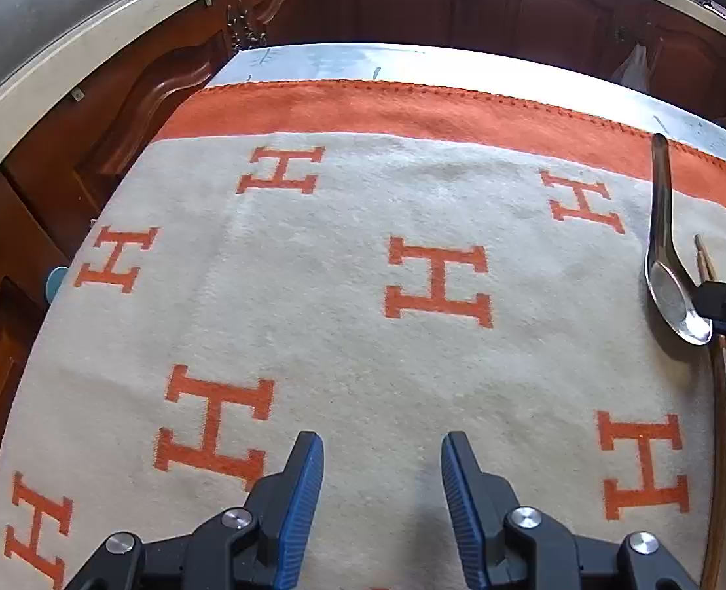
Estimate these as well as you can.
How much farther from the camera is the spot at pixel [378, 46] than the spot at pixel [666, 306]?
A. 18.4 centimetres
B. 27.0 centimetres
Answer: A. 18.4 centimetres
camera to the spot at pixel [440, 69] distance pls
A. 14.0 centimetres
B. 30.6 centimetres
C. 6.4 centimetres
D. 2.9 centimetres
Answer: B. 30.6 centimetres
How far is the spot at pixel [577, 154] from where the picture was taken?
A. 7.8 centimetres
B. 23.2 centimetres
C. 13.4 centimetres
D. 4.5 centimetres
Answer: B. 23.2 centimetres
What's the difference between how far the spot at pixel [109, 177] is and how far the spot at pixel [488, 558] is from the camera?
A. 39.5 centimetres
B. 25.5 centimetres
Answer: B. 25.5 centimetres
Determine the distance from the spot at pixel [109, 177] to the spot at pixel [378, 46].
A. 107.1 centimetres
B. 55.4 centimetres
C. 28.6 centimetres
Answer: C. 28.6 centimetres
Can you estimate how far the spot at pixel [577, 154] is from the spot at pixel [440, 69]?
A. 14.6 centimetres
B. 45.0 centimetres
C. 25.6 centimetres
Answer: A. 14.6 centimetres
